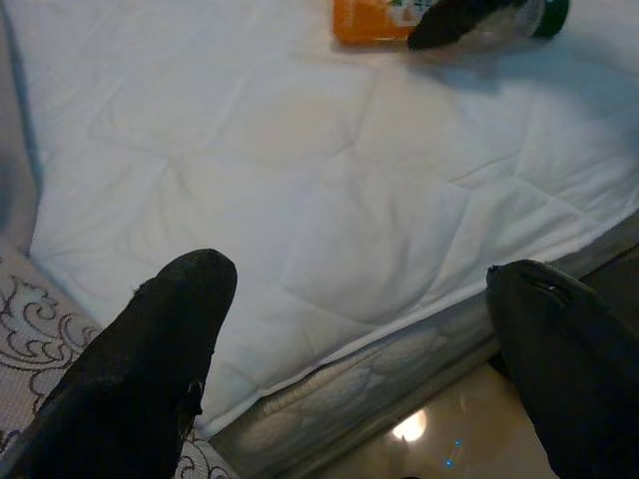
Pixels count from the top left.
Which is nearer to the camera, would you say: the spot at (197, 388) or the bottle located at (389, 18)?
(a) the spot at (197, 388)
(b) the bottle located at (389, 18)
(a) the spot at (197, 388)

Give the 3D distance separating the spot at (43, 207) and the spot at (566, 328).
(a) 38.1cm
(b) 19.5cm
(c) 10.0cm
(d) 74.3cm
(a) 38.1cm

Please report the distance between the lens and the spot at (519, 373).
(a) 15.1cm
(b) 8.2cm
(b) 8.2cm

